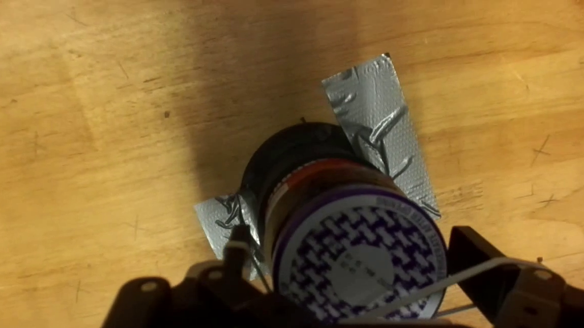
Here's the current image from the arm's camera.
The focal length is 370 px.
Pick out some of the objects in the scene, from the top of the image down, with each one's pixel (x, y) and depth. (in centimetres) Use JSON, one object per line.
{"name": "silver duct tape", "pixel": [367, 99], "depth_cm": 25.9}
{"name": "black round holder", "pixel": [293, 147], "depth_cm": 23.6}
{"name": "silver duct tape", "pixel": [217, 216], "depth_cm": 27.2}

